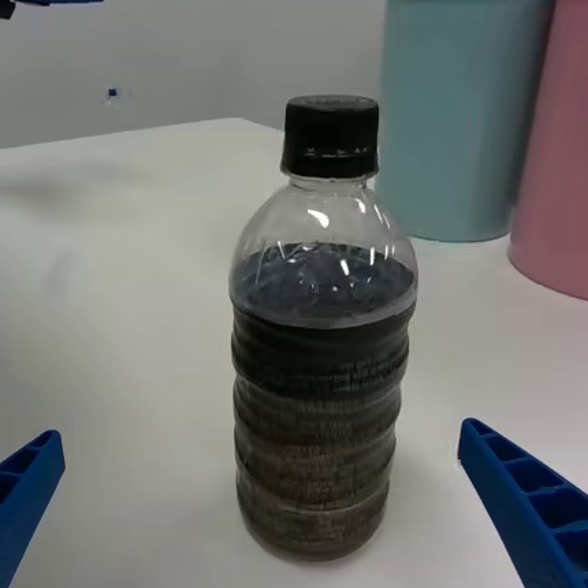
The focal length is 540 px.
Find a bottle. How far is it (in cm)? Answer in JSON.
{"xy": [326, 339], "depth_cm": 17.3}
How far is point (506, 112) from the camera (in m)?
0.467
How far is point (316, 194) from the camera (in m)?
0.175
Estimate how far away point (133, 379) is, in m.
0.342
